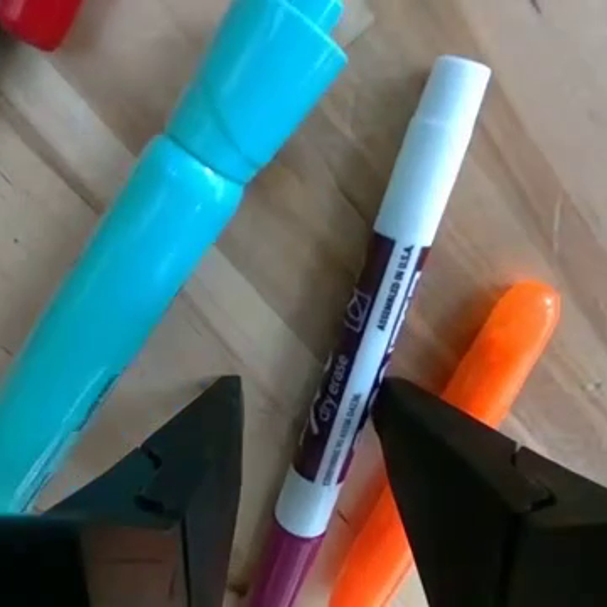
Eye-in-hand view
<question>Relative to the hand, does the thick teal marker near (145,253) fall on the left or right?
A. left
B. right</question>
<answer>A</answer>
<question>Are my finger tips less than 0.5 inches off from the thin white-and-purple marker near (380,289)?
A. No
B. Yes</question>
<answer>A</answer>
